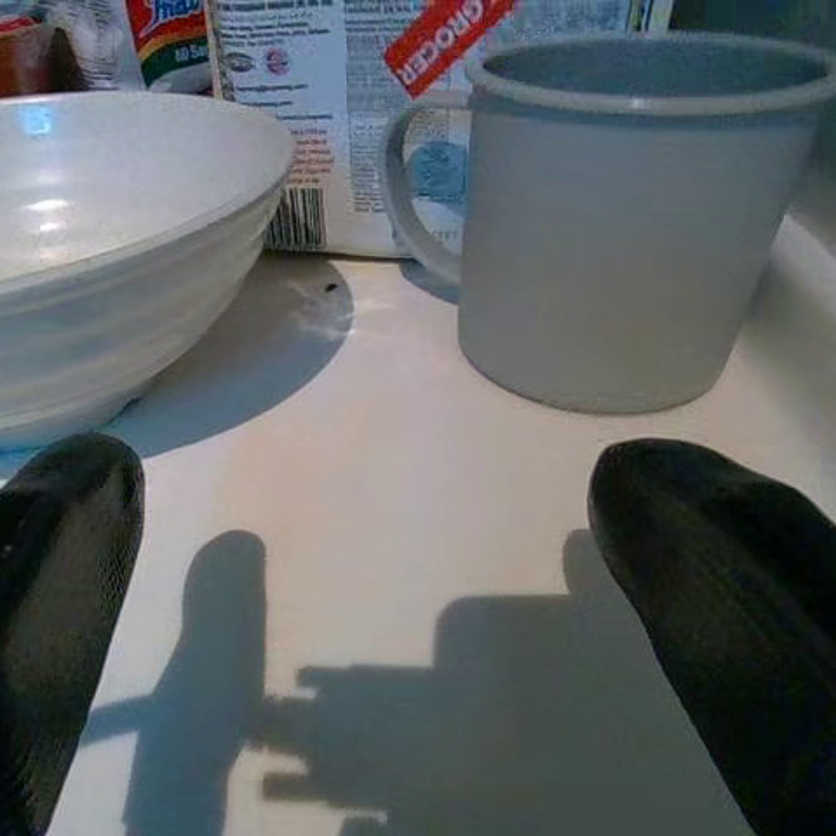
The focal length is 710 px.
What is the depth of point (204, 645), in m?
0.133
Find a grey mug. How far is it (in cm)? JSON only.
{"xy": [633, 209], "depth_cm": 15.3}
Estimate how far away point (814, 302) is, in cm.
17.8
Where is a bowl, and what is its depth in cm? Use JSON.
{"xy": [4, 260], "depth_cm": 24.2}
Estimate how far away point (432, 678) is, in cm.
12.5
